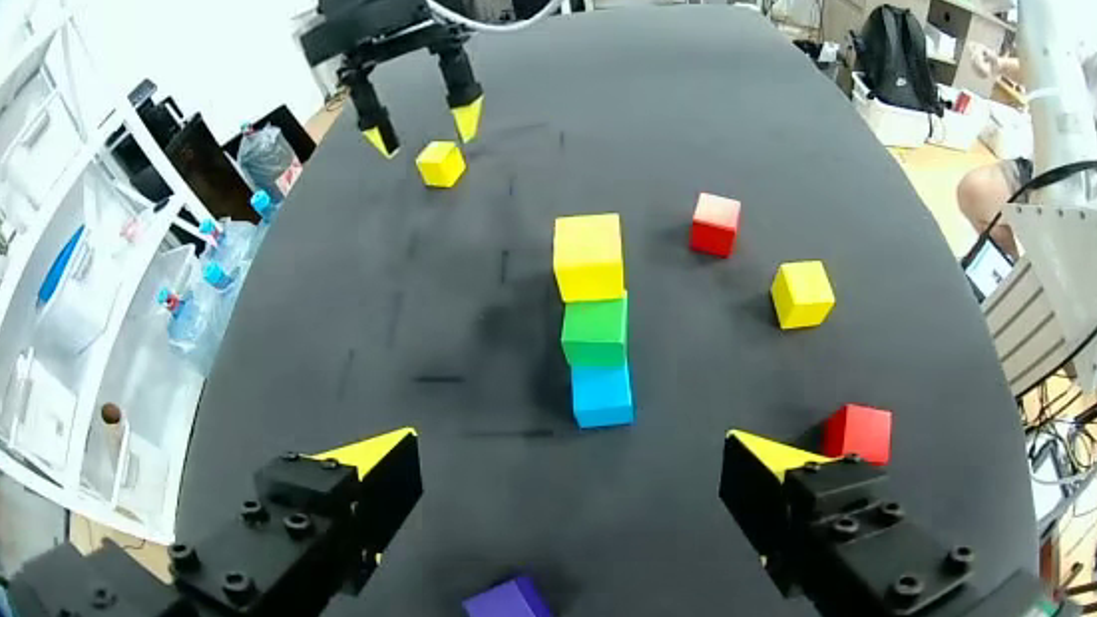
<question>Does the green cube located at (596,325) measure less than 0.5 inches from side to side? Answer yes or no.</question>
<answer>no</answer>
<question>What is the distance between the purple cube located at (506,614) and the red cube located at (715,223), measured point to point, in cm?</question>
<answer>roughly 25.4 centimeters</answer>
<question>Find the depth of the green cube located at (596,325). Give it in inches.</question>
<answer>roughly 7.7 inches</answer>
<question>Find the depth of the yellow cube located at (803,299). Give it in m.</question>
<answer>roughly 0.218 meters</answer>
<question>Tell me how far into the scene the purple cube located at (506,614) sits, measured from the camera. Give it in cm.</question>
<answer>roughly 14.7 centimeters</answer>
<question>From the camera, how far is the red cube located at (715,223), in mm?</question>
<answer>roughly 260 millimeters</answer>
